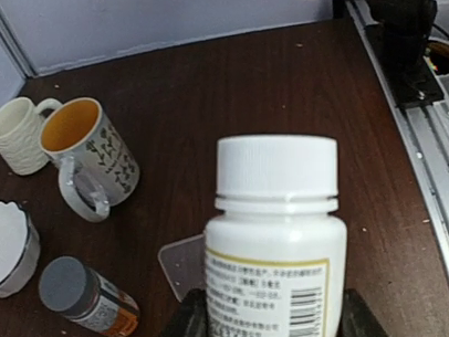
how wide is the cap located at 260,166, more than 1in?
no
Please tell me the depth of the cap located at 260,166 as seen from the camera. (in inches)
approximately 3.0in
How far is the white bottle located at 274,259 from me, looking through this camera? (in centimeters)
approximately 7.0cm
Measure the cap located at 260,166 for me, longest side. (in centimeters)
approximately 2.6cm
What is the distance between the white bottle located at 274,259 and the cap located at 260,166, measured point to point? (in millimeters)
approximately 19mm
